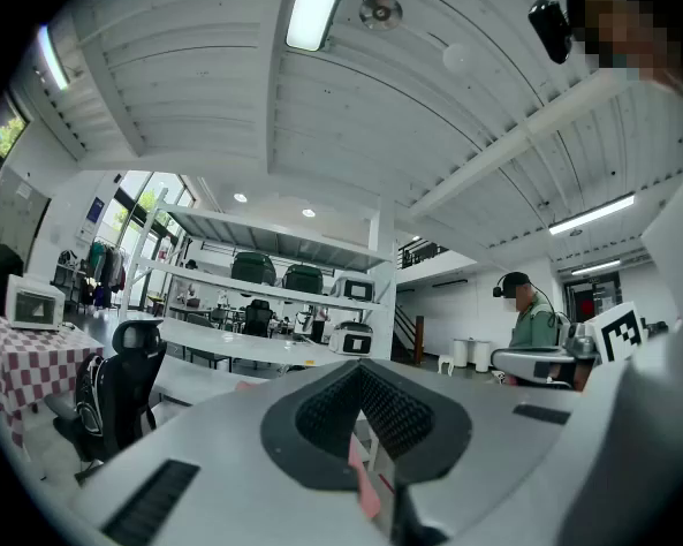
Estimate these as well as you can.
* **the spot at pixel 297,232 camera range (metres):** 1.18
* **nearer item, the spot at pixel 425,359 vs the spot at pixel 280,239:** spot at pixel 280,239
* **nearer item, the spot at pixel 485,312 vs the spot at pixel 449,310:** spot at pixel 485,312
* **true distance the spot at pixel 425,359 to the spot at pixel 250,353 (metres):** 4.55
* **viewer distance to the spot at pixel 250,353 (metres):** 0.95
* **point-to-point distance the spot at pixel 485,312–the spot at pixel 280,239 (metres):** 4.43
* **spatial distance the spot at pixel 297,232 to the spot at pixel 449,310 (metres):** 4.56
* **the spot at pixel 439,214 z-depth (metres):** 2.14
